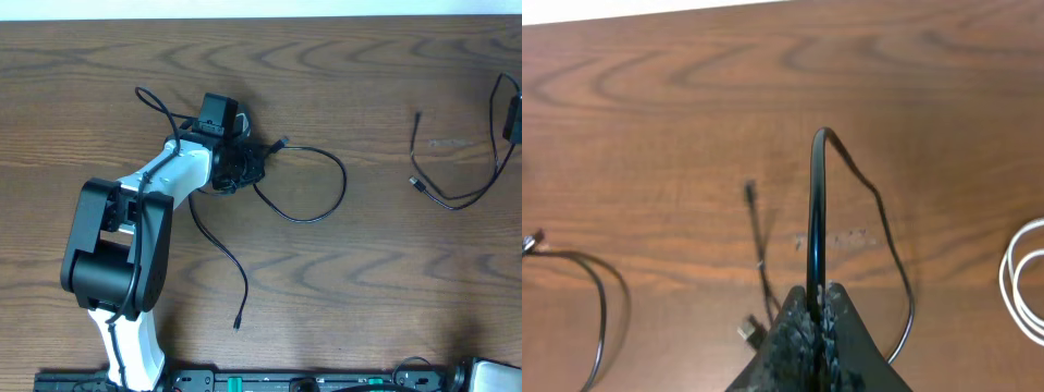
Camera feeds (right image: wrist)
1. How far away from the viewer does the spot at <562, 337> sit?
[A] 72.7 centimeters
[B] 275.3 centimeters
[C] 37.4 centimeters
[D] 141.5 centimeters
[C] 37.4 centimeters
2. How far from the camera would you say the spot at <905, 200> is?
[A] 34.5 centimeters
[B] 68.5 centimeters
[A] 34.5 centimeters
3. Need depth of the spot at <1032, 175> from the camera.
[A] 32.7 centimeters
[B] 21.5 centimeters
[A] 32.7 centimeters
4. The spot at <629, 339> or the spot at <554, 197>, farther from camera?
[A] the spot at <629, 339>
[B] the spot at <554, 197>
[B] the spot at <554, 197>
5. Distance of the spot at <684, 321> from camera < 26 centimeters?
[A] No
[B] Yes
[A] No
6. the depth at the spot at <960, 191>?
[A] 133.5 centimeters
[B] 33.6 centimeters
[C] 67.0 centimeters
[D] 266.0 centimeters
[B] 33.6 centimeters
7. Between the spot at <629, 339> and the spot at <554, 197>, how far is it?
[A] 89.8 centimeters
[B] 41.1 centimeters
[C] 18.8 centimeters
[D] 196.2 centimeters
[C] 18.8 centimeters
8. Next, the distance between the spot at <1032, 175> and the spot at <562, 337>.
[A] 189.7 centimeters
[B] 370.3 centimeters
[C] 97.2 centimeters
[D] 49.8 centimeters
[D] 49.8 centimeters
